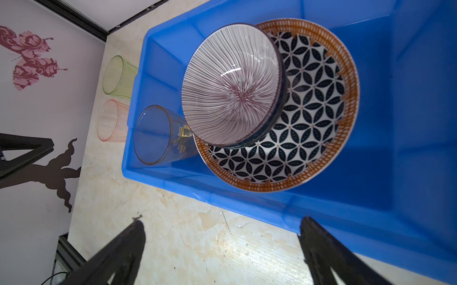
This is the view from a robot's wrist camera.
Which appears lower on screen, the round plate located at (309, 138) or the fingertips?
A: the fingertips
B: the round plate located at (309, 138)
A
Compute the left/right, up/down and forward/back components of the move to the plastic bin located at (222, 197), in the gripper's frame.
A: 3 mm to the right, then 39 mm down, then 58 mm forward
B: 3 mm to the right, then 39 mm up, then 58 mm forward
A
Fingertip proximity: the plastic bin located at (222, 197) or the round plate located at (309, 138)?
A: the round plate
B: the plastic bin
B
